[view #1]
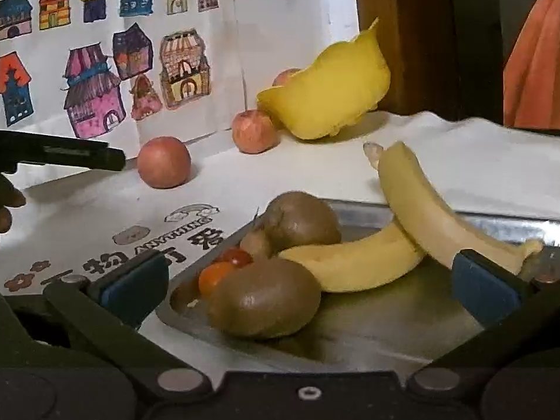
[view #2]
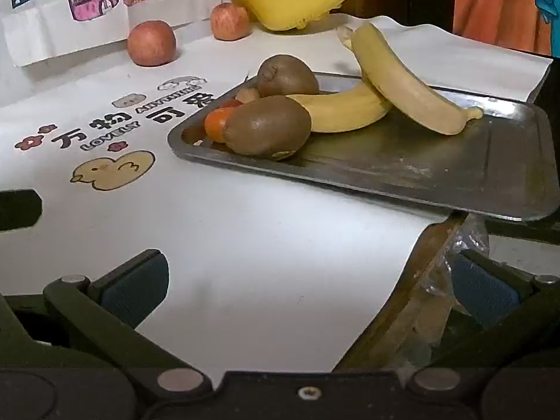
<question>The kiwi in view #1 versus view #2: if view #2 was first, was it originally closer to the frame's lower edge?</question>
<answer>No.</answer>
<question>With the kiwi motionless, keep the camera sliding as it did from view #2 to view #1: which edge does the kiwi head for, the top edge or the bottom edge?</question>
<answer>The bottom edge.</answer>
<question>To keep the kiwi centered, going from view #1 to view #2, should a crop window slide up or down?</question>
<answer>Up.</answer>
